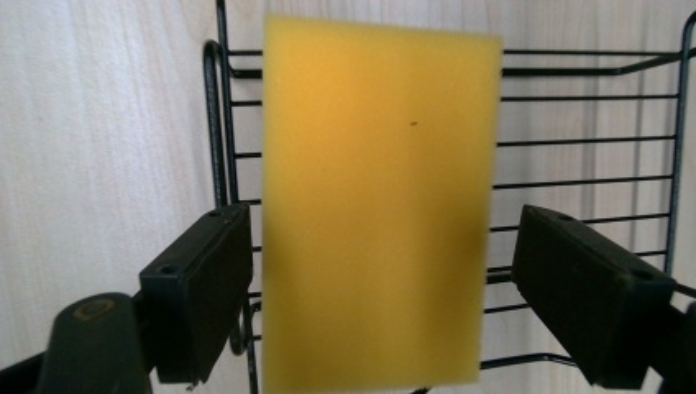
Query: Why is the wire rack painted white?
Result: The wire rack is actually black, not white.
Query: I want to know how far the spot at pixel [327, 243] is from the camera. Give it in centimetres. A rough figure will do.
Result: 10
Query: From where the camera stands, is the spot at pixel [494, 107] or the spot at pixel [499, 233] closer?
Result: spot at pixel [494, 107]
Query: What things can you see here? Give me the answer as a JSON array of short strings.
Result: ["yellow foam block", "black wire rack", "black gripper fingers", "light wood-grain surface"]
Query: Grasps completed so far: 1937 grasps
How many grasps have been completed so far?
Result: 1937 grasps
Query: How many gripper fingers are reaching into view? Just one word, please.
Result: Two
